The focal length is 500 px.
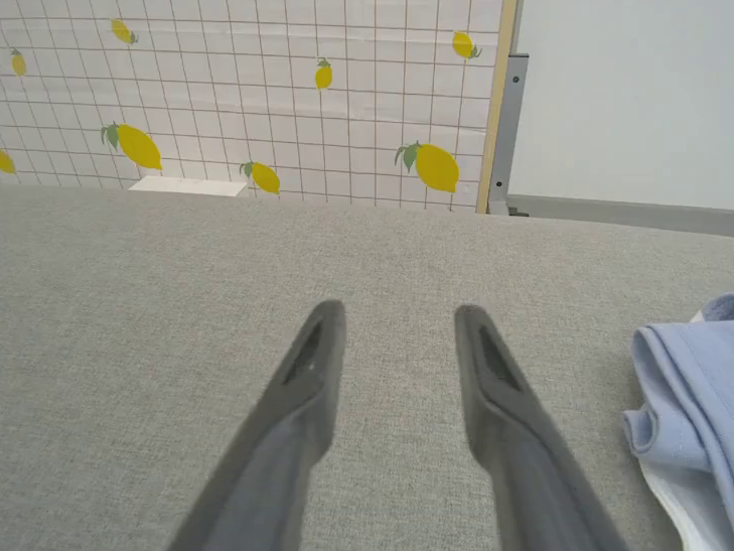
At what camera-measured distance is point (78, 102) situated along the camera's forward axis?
953mm

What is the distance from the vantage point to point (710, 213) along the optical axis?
103.4cm

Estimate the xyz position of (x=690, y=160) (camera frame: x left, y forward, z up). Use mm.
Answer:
(-654, 981, 232)

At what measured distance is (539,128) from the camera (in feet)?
3.28

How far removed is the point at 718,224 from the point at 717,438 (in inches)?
41.86

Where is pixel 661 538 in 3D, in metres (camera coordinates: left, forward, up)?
(-0.117, 0.193, -0.105)

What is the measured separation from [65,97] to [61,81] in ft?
0.10

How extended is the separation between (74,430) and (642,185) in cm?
109.9

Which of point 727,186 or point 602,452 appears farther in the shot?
point 727,186

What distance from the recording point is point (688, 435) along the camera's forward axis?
0.20 metres

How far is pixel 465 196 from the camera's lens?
919mm

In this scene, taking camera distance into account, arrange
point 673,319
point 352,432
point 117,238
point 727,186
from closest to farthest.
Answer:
point 352,432
point 673,319
point 117,238
point 727,186

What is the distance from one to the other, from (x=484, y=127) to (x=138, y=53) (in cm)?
61.9

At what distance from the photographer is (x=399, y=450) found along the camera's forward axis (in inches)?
8.87

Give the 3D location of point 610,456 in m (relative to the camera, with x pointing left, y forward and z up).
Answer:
(-0.111, 0.223, -0.082)

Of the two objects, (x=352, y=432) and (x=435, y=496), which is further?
(x=352, y=432)

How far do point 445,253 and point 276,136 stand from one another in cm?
64.4

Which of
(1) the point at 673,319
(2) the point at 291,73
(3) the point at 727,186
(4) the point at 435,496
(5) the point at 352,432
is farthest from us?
(3) the point at 727,186

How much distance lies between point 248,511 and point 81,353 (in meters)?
0.25

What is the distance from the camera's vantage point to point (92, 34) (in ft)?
2.86

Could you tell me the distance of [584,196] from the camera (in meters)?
1.06

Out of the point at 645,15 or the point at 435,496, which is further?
the point at 645,15

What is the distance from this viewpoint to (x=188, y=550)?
61 millimetres
